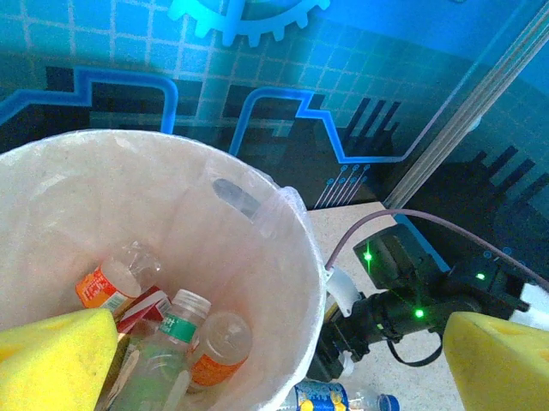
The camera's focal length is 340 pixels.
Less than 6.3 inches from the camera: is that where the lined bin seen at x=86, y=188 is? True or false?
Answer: false
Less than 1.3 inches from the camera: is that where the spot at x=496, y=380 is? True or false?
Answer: false
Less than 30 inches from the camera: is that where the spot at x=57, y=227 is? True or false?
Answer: true
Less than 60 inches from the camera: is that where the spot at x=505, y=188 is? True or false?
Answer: true
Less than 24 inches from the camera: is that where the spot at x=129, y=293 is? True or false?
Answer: true
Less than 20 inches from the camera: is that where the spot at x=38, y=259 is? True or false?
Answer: true
